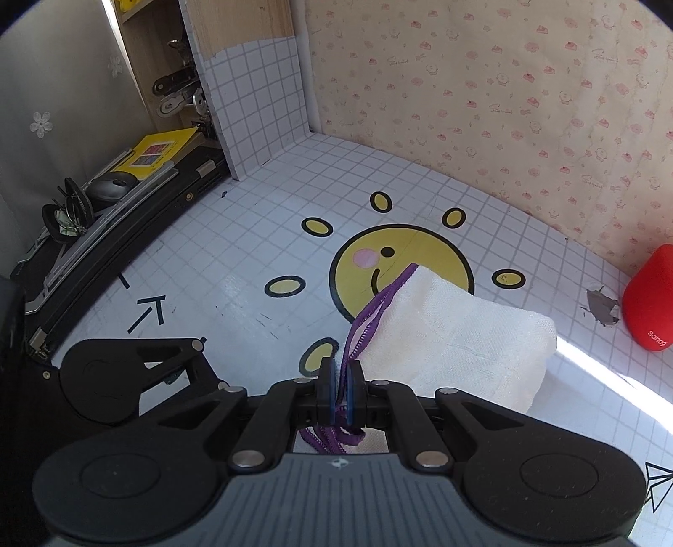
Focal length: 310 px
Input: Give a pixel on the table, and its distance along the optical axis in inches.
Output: column 236, row 261, 11 inches
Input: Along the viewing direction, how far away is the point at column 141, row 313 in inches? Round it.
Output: Approx. 10 inches
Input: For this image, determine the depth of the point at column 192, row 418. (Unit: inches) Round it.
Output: Approx. 3 inches
